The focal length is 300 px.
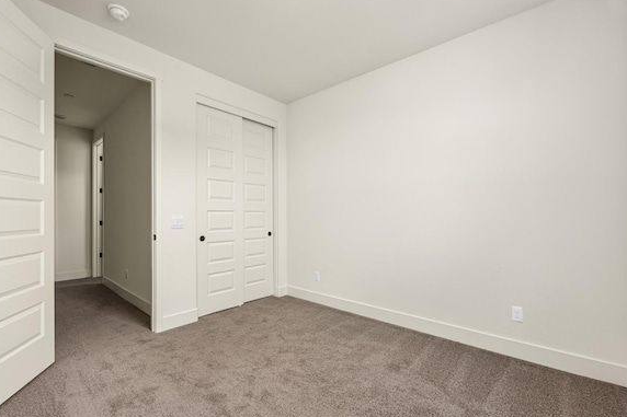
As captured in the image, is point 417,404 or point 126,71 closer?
point 417,404

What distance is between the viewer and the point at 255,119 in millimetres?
3968

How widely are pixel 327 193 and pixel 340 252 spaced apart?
77 centimetres

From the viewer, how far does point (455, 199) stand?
2754mm

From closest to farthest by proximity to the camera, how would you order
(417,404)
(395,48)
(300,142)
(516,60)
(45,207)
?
(417,404) < (45,207) < (516,60) < (395,48) < (300,142)

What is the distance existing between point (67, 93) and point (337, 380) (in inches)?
187

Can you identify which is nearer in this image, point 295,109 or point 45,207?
point 45,207

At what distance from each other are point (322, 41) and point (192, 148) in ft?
5.63

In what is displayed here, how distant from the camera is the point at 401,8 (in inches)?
94.2

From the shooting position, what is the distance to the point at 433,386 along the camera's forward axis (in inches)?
77.3

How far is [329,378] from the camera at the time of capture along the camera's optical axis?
2049 mm

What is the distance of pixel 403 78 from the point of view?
3.14m

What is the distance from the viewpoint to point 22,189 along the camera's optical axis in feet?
6.21

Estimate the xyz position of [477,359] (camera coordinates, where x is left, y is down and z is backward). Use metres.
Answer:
(-1.30, 1.21, -2.36)

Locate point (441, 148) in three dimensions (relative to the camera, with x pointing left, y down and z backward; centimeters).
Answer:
(-120, -57, -286)

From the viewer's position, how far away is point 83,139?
5405mm

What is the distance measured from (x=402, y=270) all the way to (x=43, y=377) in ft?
10.1

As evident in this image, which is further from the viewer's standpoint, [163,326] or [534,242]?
[163,326]

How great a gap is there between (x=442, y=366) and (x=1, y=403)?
291 cm

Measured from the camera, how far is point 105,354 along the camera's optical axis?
2338 millimetres

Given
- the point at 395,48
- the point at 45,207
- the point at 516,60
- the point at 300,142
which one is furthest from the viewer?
the point at 300,142

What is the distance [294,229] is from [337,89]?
1.93 metres

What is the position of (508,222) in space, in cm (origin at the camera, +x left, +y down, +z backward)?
(-159, 12, -248)
